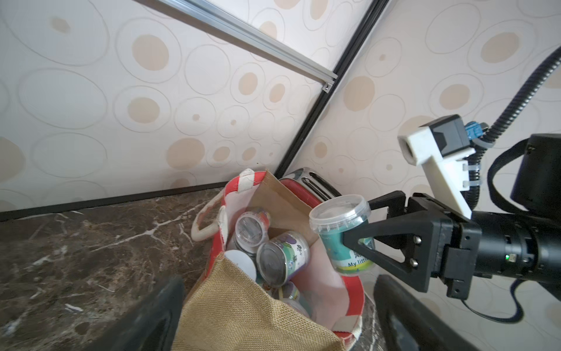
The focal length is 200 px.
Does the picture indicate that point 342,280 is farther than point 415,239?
Yes

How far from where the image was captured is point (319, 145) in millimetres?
781

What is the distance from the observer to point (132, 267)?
38.7 centimetres

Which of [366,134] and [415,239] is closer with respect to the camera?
[415,239]

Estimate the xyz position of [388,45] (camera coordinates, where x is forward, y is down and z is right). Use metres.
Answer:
(0.588, -0.363, 0.332)

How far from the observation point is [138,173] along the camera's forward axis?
1.639ft

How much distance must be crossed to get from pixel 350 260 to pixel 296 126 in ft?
2.062

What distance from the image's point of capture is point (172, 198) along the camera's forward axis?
0.542 meters

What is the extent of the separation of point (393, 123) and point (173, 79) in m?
0.602

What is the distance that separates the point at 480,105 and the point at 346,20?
40.2 cm

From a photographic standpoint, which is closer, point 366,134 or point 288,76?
point 288,76

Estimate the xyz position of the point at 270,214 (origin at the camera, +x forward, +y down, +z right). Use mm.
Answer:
(456, 85, -19)

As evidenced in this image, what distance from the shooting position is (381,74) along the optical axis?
0.608 m

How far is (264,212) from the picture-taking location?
0.438 m

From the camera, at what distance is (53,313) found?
0.977 ft

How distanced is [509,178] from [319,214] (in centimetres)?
53.1

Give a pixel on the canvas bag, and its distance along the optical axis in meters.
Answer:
(242, 313), 0.241 meters

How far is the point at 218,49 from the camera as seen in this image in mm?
421
